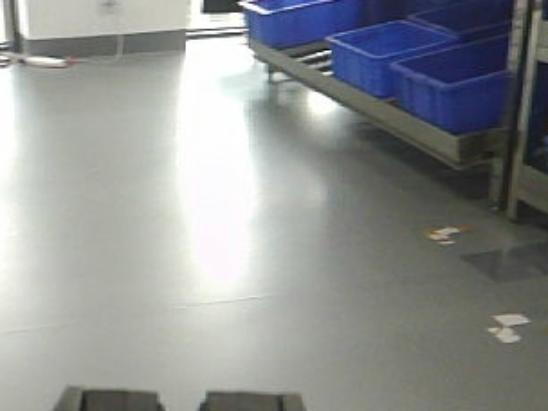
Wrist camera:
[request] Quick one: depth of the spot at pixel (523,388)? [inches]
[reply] 75 in
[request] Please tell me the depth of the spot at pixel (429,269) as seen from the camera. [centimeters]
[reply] 242 cm
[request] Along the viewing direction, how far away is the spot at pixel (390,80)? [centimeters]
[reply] 309 cm
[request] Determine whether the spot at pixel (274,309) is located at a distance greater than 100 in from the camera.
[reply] no
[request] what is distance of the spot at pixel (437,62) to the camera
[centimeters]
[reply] 305 cm
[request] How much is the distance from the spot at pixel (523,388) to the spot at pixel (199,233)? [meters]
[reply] 1.05 m
